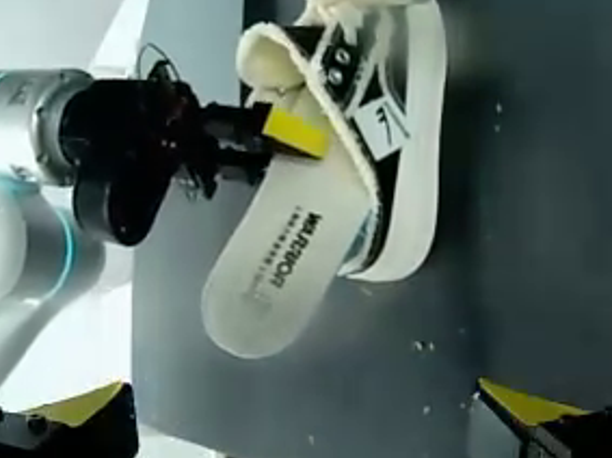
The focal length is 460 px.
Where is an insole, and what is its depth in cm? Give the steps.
Pixel: (282, 260)
Opposite edges: (240, 223), (337, 276)
Apparent span = √((337 − 240)² + (276 − 223)²) = 111 px
Real span ≈ 6.4 cm
Depth = focal length × real span / apparent span = 460 × 6.4 / 111 = 26.5 cm
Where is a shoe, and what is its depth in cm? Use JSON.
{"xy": [368, 42], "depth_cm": 27.9}
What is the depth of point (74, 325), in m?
1.446
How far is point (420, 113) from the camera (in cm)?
28.5
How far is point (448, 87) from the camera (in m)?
0.298
